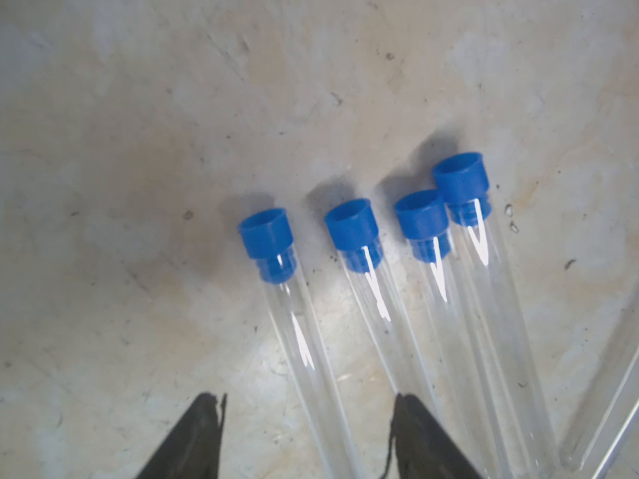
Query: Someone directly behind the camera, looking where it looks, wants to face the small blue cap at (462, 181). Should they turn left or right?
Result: right
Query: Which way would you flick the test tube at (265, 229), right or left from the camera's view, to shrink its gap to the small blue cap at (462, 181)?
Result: right
